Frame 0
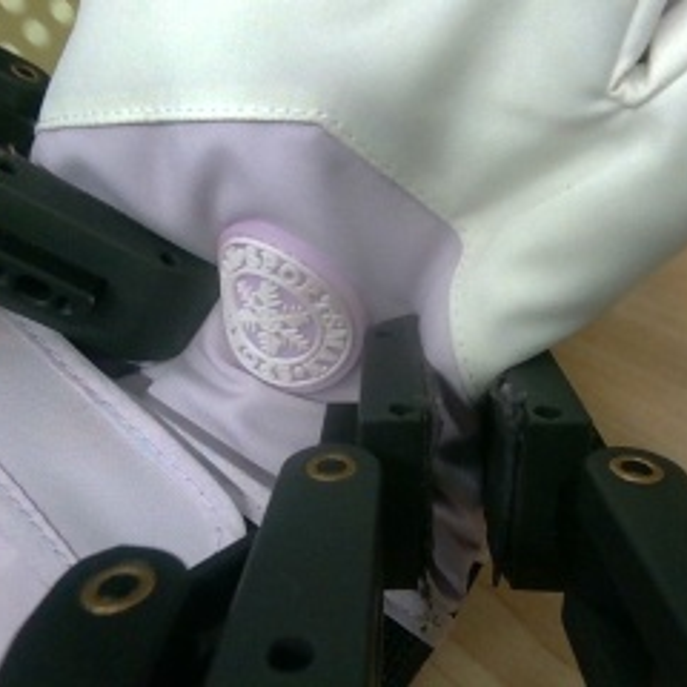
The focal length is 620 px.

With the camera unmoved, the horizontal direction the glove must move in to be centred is left.
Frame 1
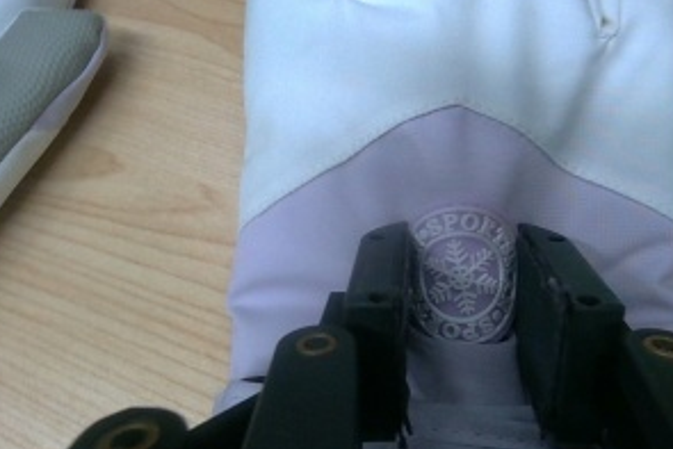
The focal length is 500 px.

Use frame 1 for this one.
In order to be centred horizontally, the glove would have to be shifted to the right.
